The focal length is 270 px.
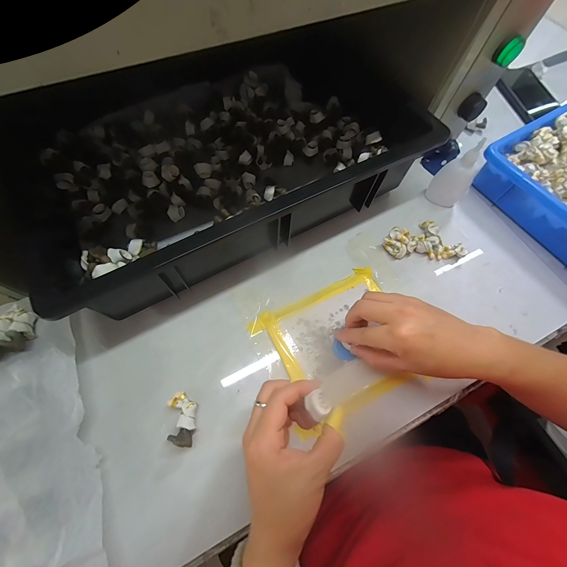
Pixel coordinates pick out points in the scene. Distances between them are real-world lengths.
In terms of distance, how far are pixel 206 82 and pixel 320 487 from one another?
522mm

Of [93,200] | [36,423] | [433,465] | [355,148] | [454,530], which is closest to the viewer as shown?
[454,530]

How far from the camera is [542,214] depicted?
13.95 inches

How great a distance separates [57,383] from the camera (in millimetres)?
257

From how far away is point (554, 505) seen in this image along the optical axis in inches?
7.94

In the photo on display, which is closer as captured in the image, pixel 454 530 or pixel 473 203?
pixel 454 530

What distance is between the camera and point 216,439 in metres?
0.274

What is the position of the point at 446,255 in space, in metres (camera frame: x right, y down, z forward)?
(0.218, -0.037, 0.357)

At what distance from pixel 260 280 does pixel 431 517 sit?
0.933 feet

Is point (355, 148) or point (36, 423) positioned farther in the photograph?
point (355, 148)

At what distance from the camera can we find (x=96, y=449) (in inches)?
9.78

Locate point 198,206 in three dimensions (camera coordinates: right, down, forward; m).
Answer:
(-0.114, -0.103, 0.358)

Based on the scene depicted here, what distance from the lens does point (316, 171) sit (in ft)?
1.284

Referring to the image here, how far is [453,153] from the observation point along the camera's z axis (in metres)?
0.427

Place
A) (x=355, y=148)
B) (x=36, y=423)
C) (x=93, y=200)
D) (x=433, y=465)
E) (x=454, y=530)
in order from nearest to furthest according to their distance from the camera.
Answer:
1. (x=454, y=530)
2. (x=36, y=423)
3. (x=433, y=465)
4. (x=93, y=200)
5. (x=355, y=148)

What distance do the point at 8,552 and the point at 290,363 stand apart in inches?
10.46

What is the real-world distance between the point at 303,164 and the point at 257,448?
360 millimetres

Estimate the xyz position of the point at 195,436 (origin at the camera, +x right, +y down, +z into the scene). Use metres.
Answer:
(-0.088, 0.153, 0.268)

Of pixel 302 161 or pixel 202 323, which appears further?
pixel 302 161

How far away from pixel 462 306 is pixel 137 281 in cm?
38.6

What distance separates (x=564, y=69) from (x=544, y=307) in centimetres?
60.9

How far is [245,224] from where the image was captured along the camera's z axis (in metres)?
0.345

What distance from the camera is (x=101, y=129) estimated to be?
0.370 metres
